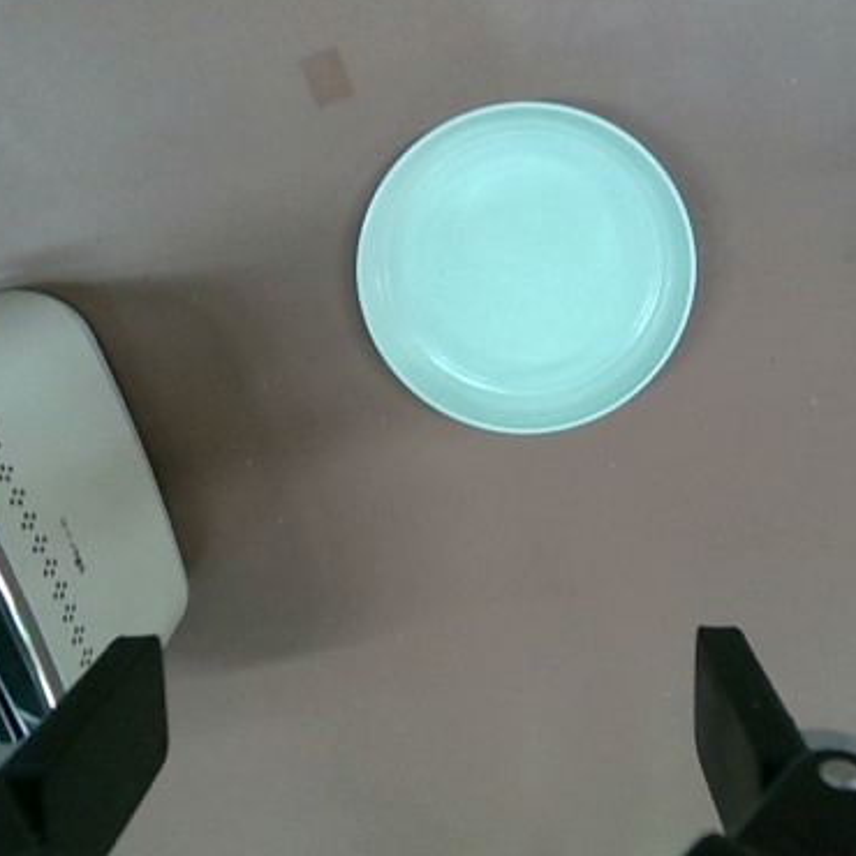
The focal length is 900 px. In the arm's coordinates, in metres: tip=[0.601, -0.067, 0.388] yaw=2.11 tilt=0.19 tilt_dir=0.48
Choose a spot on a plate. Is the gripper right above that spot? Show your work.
Plate: pixel (524, 244)
Spot straight below the gripper: (481, 238)
Offset right in the image ≈ 0.025 m
Offset up in the image ≈ -0.005 m
Image right, in the arm's axes = (cos(yaw), sin(yaw)) = (cos(2.11), sin(2.11)) = (-0.513, 0.858)
Image up, in the arm's axes = (-sin(yaw), cos(yaw)) = (-0.858, -0.513)
Move = offset right * image right + offset up * image up = 0.025 * (-0.513, 0.858) + (-0.005) * (-0.858, -0.513) = (-0.009, 0.024) m
New position = tip + move = (0.601, -0.067) + (-0.009, 0.024) = (0.592, -0.043) m
Length of the move = sqrt((-0.009)^2 + 0.024^2) = 0.026 m
Lined up (within 0.02 m)? 0.026 >= 0.02, so no
